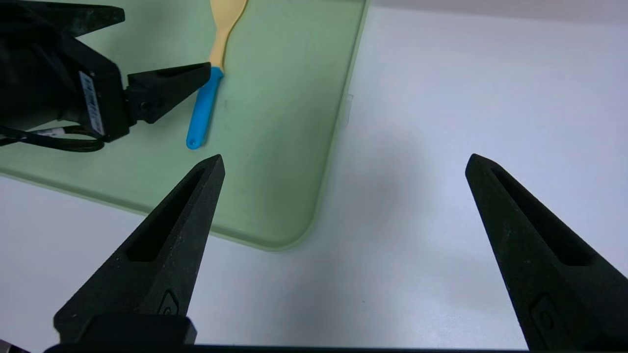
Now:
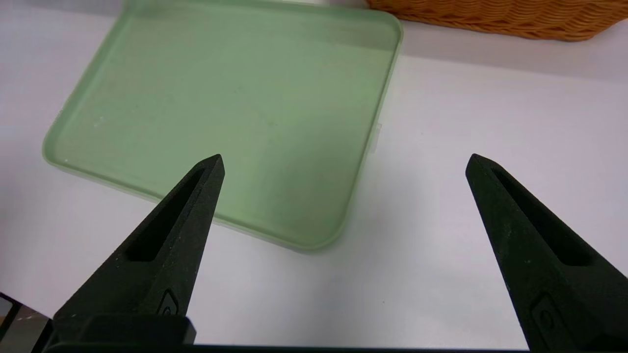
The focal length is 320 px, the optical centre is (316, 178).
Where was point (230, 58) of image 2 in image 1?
[171, 23]
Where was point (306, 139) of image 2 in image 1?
[267, 118]
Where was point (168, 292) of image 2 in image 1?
on the gripper
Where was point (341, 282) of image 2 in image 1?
[316, 282]
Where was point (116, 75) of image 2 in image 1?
hidden
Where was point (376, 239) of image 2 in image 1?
[353, 231]
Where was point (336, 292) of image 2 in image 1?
[311, 293]
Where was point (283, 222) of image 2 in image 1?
[248, 218]
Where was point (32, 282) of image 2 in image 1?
out of view
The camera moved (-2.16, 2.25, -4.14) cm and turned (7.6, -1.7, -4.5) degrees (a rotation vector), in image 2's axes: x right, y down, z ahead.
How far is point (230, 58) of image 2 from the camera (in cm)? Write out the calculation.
Same point in image 1: (171, 23)
Lens distortion: small
Without the rotation = (171, 23) rotated by (-7.6, 1.7, 4.5) degrees = (200, 64)
Parallax in x = 200 - 230 = -30 px
Pixels from centre = 200 - 316 = -116 px
Depth = (focal length * move right - pixels from centre * move ahead) / parallax = (320 * (-2.16) - (-116) * (-4.14)) / (-30) = (-691.2 - 480.24) / (-30) = -1171.44 / (-30) = 39.0 cm
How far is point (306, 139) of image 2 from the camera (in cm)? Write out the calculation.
Same point in image 1: (267, 118)
Lens distortion: small
Without the rotation = (267, 118) rotated by (-7.6, 1.7, 4.5) degrees = (281, 158)
Parallax in x = 281 - 306 = -25 px
Pixels from centre = 281 - 316 = -35 px
Depth = (focal length * move right - pixels from centre * move ahead) / parallax = (320 * (-2.16) - (-35) * (-4.14)) / (-25) = (-691.2 - 144.9) / (-25) = -836.1 / (-25) = 33.4 cm
